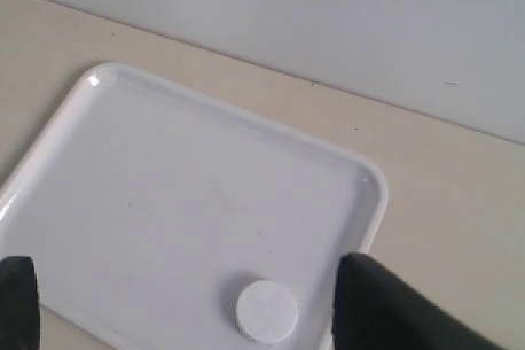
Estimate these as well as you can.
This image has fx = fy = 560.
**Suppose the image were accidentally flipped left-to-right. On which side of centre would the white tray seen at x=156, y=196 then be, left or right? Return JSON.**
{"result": "right"}

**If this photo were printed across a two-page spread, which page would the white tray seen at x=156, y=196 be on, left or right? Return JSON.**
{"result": "left"}

